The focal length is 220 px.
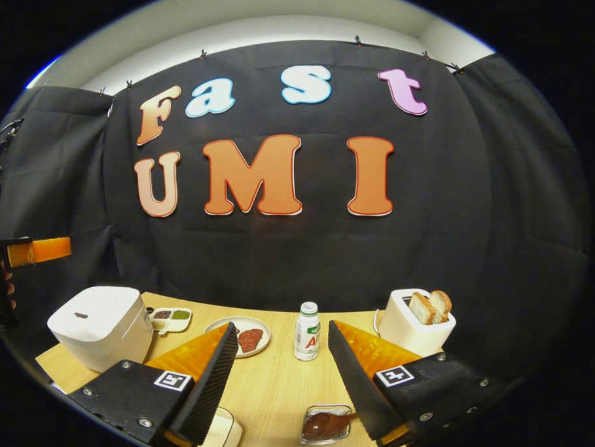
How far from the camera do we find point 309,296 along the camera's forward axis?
74.0 centimetres

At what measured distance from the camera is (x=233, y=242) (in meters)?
0.730

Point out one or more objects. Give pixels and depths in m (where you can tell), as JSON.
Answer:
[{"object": "cream container", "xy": [220, 437]}, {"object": "bottle", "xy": [307, 331], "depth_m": 0.396}, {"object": "wooden table", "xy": [276, 391], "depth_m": 0.308}, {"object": "small clear holder", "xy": [342, 411]}, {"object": "sauce dish", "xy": [170, 317], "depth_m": 0.566}, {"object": "white rice cooker", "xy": [103, 326]}]

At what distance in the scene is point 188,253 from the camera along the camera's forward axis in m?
0.750

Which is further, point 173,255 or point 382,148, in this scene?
point 173,255

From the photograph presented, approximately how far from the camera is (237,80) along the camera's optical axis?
0.626 m

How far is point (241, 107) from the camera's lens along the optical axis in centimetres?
64.4

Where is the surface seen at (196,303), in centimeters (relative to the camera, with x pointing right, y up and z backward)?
(-39.2, -35.9, -70.5)

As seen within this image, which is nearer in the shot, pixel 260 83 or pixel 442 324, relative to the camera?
pixel 442 324

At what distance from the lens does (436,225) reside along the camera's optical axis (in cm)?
65.8

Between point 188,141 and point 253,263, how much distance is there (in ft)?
1.927

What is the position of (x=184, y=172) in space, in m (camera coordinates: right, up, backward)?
(-0.421, 0.224, -0.691)

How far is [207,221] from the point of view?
722mm

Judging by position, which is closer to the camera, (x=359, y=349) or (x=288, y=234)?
(x=359, y=349)

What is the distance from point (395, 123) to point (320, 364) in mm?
883

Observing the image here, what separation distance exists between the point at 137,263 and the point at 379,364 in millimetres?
1069

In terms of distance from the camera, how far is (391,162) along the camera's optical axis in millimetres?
649

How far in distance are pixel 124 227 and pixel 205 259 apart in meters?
0.477
